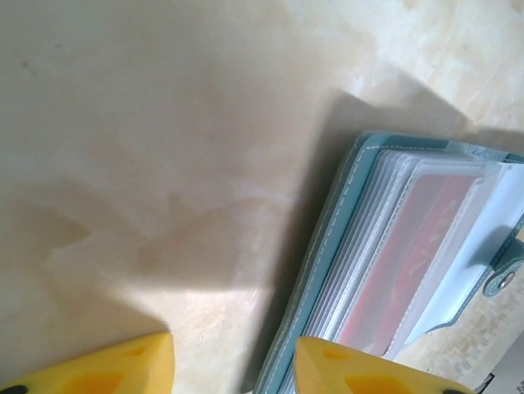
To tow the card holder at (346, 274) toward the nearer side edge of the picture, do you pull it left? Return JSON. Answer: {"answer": "no"}
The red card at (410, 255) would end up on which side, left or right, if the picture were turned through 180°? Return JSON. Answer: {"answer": "left"}
